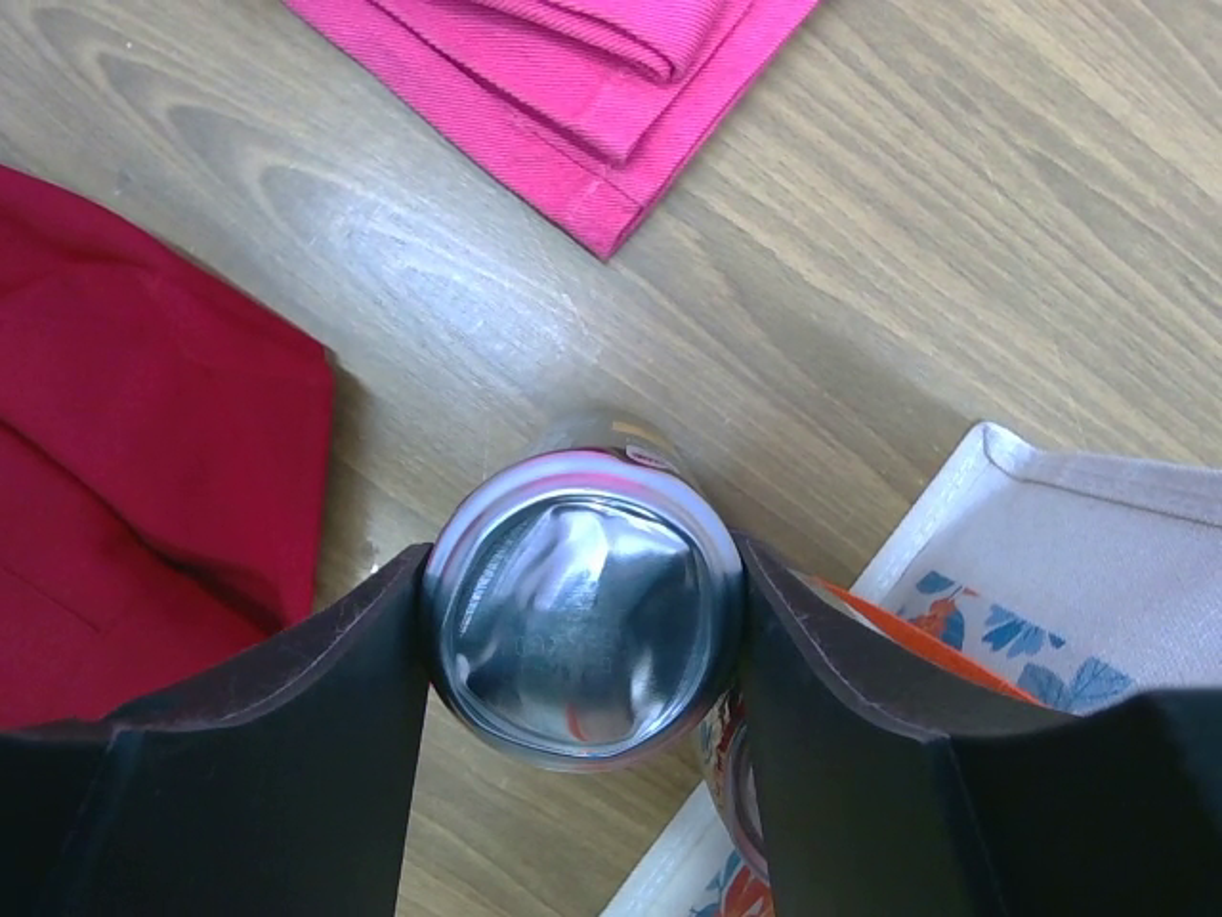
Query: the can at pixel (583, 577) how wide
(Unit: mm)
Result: approximately 54 millimetres
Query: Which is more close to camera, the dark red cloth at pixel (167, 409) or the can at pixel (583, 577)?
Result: the can
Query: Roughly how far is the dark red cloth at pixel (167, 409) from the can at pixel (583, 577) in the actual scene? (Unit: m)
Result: approximately 0.185 metres
